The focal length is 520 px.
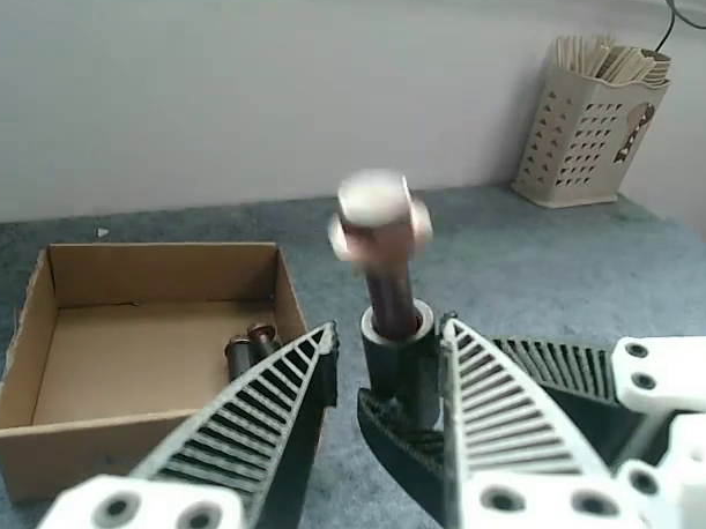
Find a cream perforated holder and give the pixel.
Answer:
(588,127)

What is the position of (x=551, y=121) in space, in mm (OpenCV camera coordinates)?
(248, -178, 653)

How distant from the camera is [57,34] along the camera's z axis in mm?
382

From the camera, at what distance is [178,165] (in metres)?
0.481

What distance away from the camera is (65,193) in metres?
0.448

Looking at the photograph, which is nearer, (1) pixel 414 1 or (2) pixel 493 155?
(1) pixel 414 1

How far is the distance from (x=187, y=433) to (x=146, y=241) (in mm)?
383

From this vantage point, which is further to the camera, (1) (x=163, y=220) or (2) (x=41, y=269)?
(1) (x=163, y=220)

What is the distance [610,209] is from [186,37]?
0.556 meters

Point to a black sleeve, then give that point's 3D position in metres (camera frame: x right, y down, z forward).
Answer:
[396,354], at (0.010, 0.021, 0.124)

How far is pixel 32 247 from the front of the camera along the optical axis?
0.409m

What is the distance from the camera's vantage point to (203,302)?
388 millimetres

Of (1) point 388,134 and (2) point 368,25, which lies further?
(1) point 388,134

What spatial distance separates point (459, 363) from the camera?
4.13 inches

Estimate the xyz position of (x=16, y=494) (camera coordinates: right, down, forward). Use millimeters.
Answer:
(-155, 107, 240)

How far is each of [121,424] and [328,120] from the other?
1.238ft

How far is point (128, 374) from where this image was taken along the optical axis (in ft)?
1.050

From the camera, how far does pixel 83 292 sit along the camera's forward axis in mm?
354

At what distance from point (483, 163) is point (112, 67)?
1.464 feet
